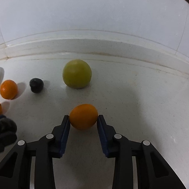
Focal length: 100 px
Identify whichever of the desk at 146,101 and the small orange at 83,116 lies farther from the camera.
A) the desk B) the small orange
A
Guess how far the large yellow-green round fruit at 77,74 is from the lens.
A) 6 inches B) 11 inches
A
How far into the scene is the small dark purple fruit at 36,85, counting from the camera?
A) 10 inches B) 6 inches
B
